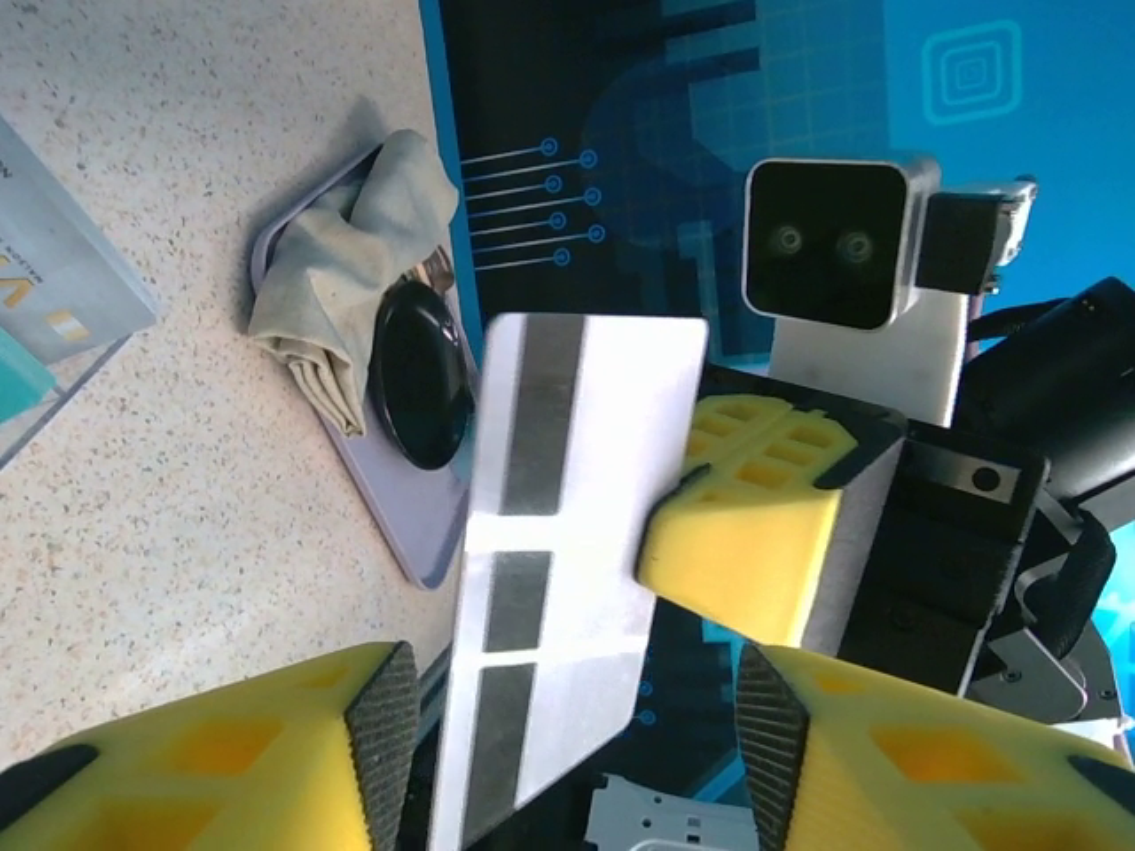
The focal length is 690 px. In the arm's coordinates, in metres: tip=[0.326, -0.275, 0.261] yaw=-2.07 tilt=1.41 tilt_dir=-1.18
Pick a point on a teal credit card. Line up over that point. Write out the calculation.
Teal credit card: pixel (25, 380)
Where the gripper would land: (466, 678)
Gap right in the picture: about 0.040 m (measured in the arm's xy plane; from this camera angle, the point appears left of the landing spot)
Gap up in the picture: about 0.088 m
Picture right, in the arm's axes = (cos(yaw), sin(yaw)) = (cos(-2.07), sin(-2.07)) = (-0.479, -0.878)
Picture up, in the arm's axes = (-sin(yaw), cos(yaw)) = (0.878, -0.479)
Move = gap right * picture right + gap up * picture up = 0.040 * (-0.479, -0.878) + 0.088 * (0.878, -0.479) = (0.058, -0.077) m
Target = tip + move = (0.326, -0.275) + (0.058, -0.077) = (0.384, -0.352) m
Length of the move = sqrt(0.058^2 + (-0.077)^2) = 0.096 m
Lined up already (within 0.02 m)? 0.096 >= 0.02, so no
